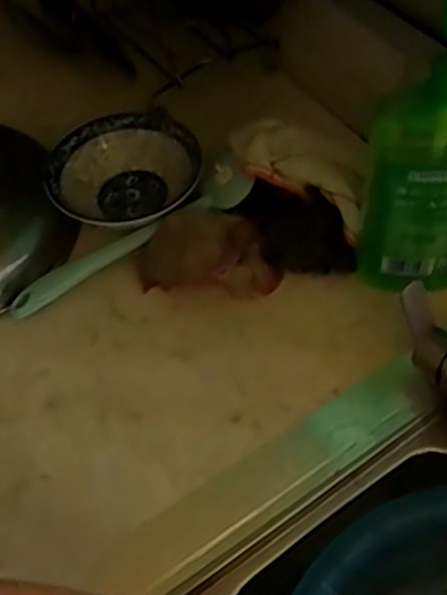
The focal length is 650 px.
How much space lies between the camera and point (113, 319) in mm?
585

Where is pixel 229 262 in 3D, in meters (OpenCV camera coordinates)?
(0.006, -0.031, 0.568)

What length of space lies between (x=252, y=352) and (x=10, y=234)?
0.240m

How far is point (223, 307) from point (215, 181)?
0.124m

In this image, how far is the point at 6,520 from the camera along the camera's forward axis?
0.496 m

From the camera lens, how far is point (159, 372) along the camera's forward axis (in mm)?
547

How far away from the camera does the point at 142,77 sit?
29.70 inches

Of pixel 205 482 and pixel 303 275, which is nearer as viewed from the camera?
pixel 205 482

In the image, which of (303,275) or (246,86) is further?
(246,86)

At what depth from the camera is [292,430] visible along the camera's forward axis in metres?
0.515

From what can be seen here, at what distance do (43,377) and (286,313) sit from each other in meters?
0.213

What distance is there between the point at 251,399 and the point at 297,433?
0.045 m

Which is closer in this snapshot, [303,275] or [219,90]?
[303,275]

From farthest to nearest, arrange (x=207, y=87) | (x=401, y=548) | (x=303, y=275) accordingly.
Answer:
(x=207, y=87)
(x=303, y=275)
(x=401, y=548)

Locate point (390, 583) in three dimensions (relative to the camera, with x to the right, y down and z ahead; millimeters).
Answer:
(130, 222, 515)

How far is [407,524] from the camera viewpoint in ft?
1.515

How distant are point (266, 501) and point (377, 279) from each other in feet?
0.698

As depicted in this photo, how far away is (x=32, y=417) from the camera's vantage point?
534 mm

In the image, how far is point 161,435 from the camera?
51.9 centimetres

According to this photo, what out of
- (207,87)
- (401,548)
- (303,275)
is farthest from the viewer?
(207,87)

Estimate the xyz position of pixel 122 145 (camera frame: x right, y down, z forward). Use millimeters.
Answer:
(-103, -156, 662)

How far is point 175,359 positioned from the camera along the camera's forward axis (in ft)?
1.811

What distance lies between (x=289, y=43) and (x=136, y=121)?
0.675ft
